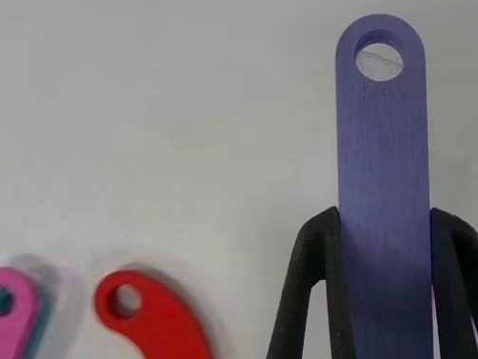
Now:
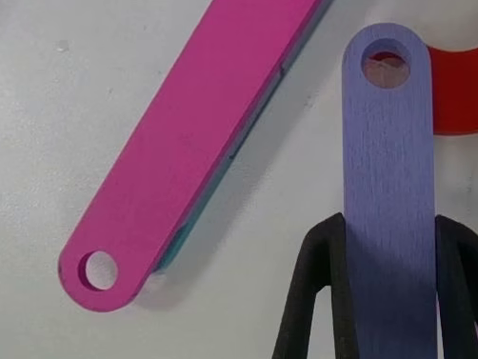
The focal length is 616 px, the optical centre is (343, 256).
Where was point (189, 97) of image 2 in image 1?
out of view
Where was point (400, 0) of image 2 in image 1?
out of view
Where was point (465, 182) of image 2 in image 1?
out of view
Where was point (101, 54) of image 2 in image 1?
out of view
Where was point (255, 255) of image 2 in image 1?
out of view
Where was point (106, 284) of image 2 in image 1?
out of view
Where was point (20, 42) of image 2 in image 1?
out of view
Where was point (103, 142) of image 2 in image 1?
out of view
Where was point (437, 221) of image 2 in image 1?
on the gripper
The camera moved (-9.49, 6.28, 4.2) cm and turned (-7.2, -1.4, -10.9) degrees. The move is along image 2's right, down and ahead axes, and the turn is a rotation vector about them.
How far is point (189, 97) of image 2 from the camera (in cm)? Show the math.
Match in image 1: out of view, so can't triangulate
Estimated depth ≈ 13.8 cm
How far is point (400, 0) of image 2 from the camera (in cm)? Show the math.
Match in image 1: out of view, so can't triangulate
Estimated depth ≈ 14.5 cm
